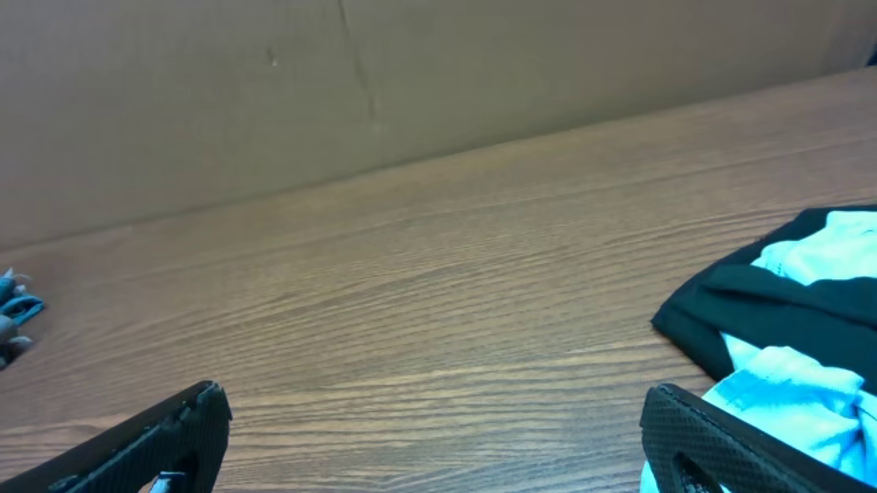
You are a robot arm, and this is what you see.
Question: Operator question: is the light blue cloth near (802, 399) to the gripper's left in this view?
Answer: no

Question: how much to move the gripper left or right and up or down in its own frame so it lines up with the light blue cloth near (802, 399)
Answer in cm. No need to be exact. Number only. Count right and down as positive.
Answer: (17, 8)

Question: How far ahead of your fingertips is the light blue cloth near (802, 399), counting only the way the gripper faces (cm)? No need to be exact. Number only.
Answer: 9

